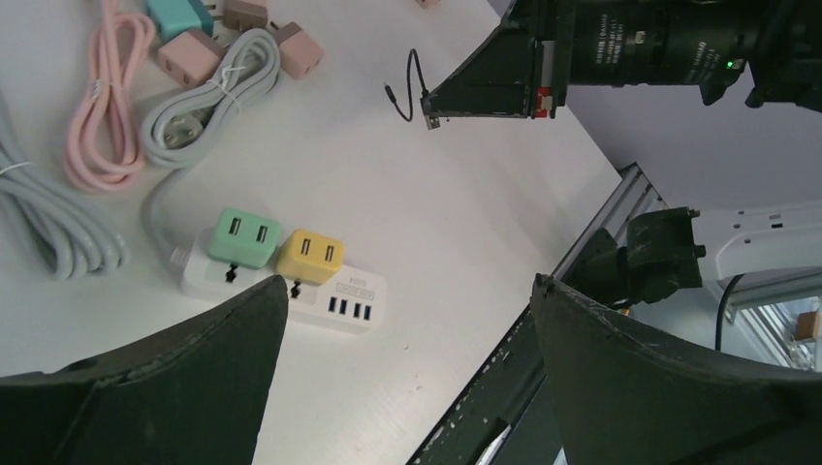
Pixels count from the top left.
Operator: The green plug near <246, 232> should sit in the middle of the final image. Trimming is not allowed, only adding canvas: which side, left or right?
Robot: Left
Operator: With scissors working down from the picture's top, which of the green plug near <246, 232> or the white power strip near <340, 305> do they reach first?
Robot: The green plug
